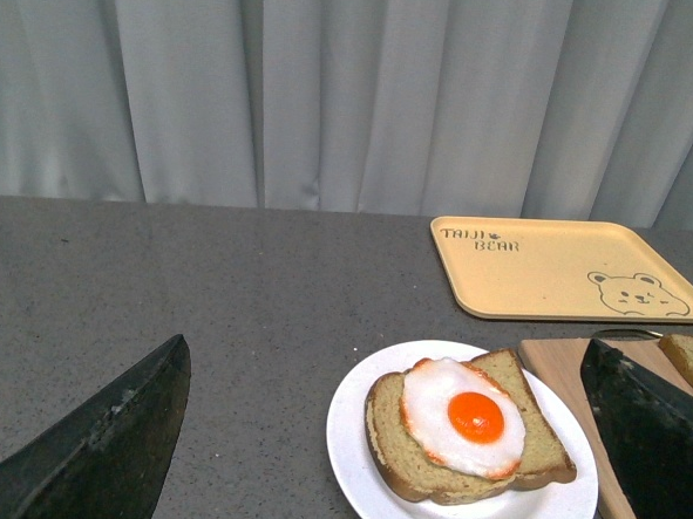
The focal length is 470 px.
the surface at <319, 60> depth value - 0.615 metres
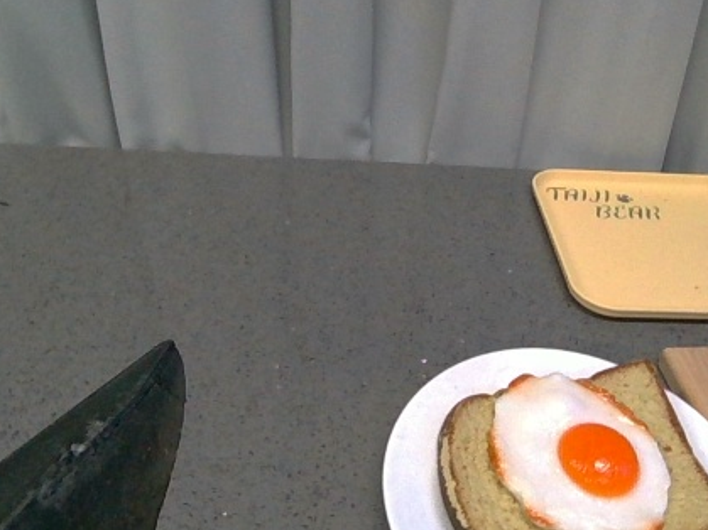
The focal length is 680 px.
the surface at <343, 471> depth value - 0.395 metres
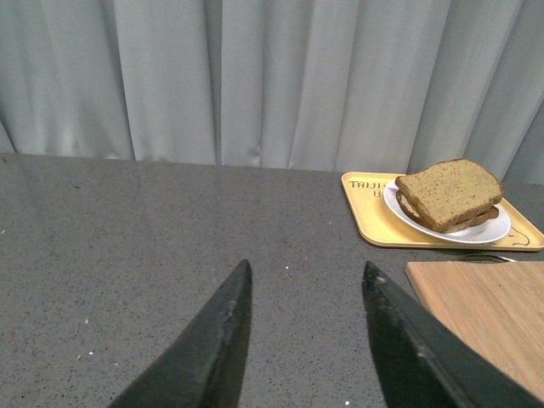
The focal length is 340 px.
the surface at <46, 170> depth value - 0.680 metres
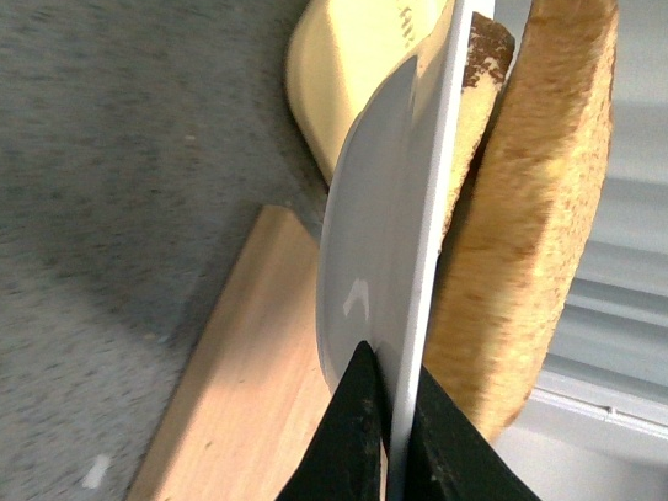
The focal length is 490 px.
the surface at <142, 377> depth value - 0.187 metres
